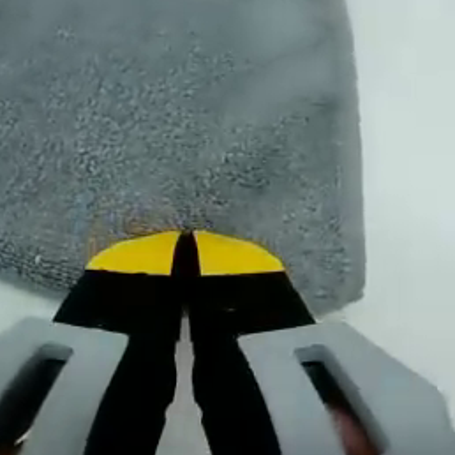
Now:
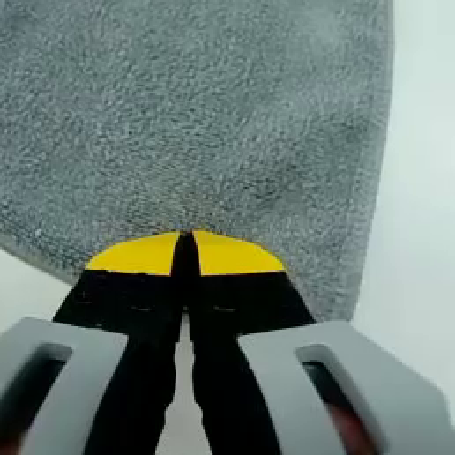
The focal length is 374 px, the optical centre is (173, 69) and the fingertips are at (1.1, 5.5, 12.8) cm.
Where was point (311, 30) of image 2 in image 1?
[270, 21]
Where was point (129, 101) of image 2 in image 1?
[105, 115]
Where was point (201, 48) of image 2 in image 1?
[168, 54]
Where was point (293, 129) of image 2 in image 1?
[270, 115]
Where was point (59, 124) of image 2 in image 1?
[39, 149]
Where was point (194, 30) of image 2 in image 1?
[159, 38]
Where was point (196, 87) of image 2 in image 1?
[169, 91]
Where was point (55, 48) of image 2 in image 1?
[25, 75]
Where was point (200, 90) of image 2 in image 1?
[173, 94]
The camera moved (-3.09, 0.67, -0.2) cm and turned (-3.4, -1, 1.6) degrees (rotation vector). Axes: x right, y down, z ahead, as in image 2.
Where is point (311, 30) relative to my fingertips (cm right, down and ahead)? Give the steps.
Same point in image 1: (270, 21)
Lens distortion: too large to triangulate
Depth by eye ≈ 15.6 cm
Right of the camera ≈ 6.0 cm
Down from the camera ≈ -1.7 cm
From the fingertips = (right, down, depth) − fingertips = (6.0, -1.7, 15.6) − (1.1, 5.5, 12.8) = (4.9, -7.2, 2.8) cm
Would the fingertips close on that exact spot? no
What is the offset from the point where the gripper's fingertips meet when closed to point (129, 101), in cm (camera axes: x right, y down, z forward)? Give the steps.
Same point in image 1: (105, 115)
Lens distortion: too large to triangulate
Depth by eye ≈ 14.4 cm
Right of the camera = (x − centre x) × depth ÷ focal length = (129 − 173) × 14.4 ÷ 374 = -1.7 cm
Down from the camera = (y − centre y) × depth ÷ focal length = (101 − 69) × 14.4 ÷ 374 = 1.2 cm
From the fingertips = (right, down, depth) − fingertips = (-1.7, 1.2, 14.4) − (1.1, 5.5, 12.8) = (-2.8, -4.3, 1.6) cm
Would the fingertips close on that exact spot? no
